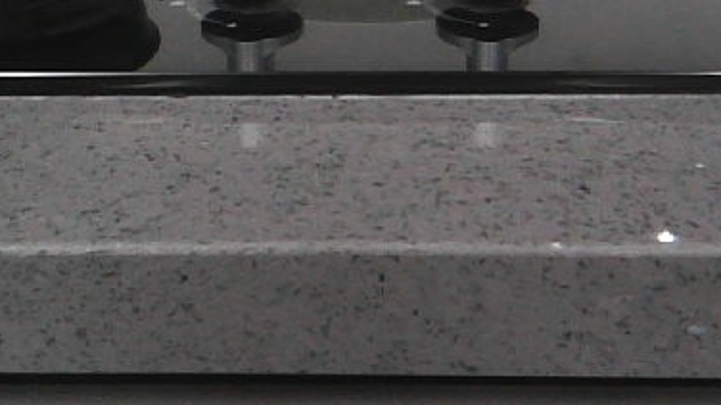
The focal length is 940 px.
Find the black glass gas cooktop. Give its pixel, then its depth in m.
(250, 22), 0.360 m
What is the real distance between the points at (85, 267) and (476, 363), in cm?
10.3
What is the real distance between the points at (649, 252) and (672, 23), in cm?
65.3
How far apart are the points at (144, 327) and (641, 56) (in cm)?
69.1
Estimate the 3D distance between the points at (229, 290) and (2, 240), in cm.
5.8
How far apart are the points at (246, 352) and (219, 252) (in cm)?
3.0
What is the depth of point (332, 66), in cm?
86.9
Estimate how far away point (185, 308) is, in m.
0.240
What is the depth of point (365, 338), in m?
0.242
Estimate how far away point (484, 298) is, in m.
0.237
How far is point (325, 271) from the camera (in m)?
0.235
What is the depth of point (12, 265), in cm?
23.6
